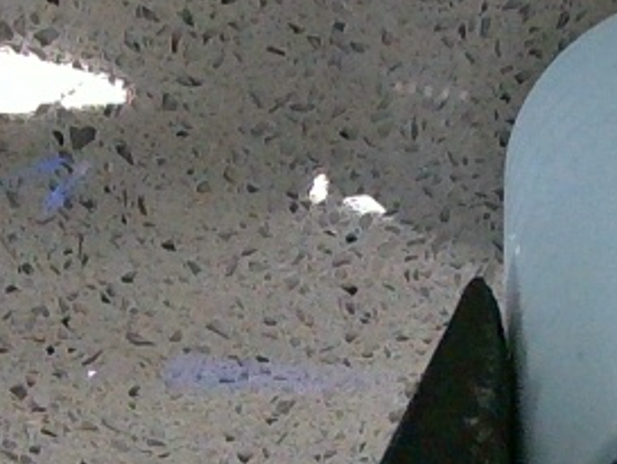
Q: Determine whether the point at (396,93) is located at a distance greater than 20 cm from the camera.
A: No.
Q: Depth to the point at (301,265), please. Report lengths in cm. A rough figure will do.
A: Approx. 15 cm.
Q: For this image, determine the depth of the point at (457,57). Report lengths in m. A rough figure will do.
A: Approx. 0.14 m.
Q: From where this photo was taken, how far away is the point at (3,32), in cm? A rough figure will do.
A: Approx. 14 cm.
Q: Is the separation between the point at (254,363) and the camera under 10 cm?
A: No.
